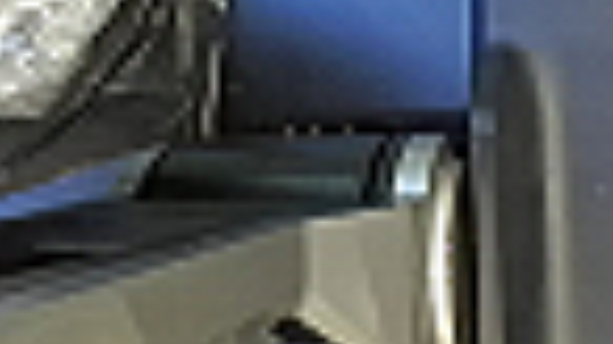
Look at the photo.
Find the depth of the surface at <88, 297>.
Around 0.178 metres.
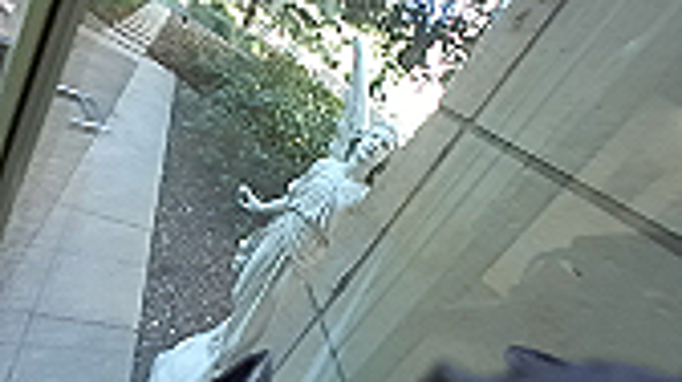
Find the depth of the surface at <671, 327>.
Around 0.275 metres.
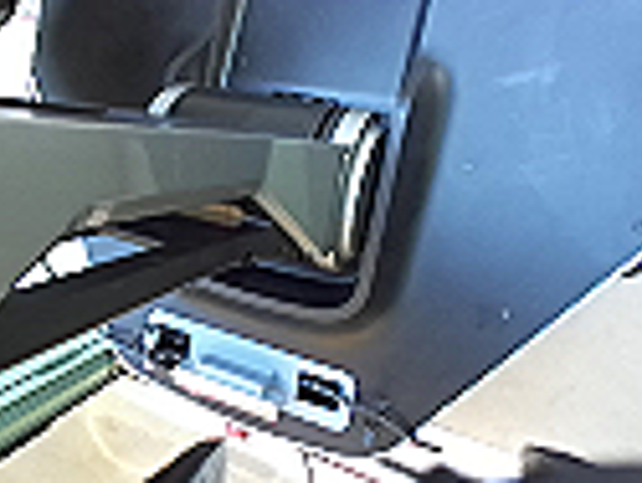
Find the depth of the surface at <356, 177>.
Around 0.325 metres.
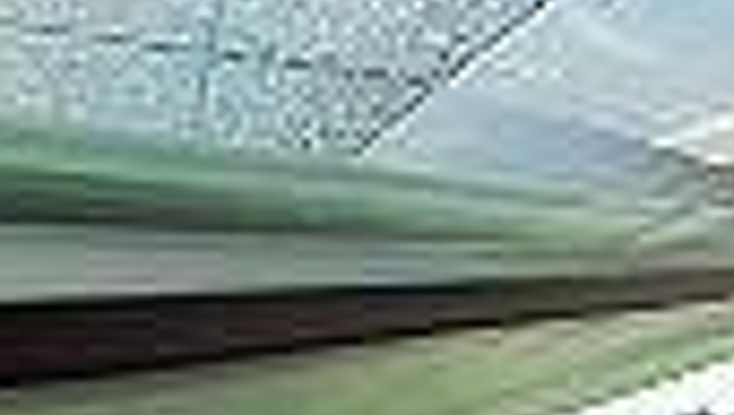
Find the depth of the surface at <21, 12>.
Around 1.581 metres.
